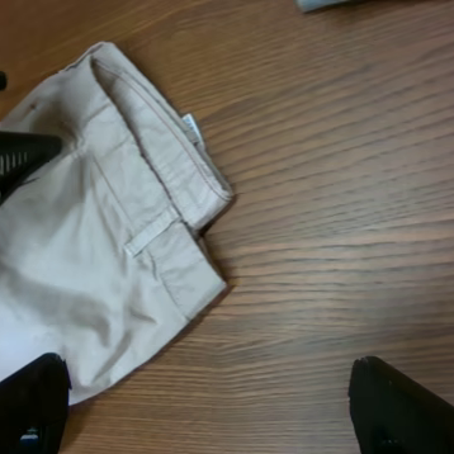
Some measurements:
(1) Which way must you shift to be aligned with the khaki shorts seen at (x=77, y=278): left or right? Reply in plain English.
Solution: From the hand's current position, the khaki shorts are to the left.
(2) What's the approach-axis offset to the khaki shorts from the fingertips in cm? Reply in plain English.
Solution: Projected onto the approach axis, the distance from the fingertips to the khaki shorts comes to 23.7cm.
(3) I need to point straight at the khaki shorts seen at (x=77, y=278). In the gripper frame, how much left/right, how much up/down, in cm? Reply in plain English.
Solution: In the gripper's own frame, pointing the fingers straight at the khaki shorts seen at (x=77, y=278) calls for a shift of 11.6cm to the left and 12.0cm down.
